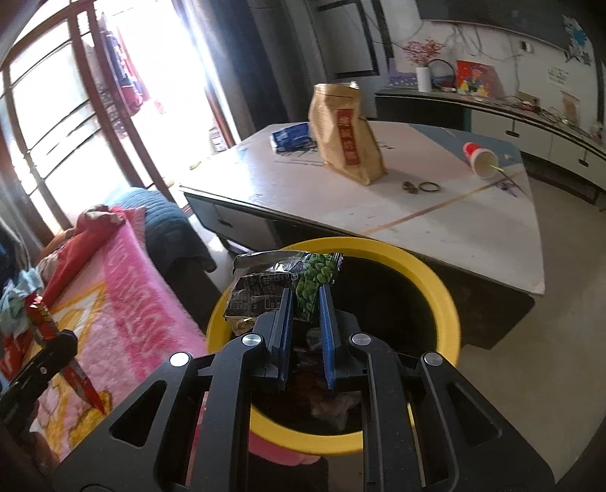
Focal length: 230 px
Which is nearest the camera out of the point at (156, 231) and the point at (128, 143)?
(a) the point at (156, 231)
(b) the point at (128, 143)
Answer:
a
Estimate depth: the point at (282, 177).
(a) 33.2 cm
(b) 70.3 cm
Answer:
b
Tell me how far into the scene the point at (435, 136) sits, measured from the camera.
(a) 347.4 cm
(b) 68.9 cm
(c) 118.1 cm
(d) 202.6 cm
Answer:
b
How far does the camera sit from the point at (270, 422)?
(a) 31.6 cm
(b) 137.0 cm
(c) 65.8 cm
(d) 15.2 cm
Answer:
d
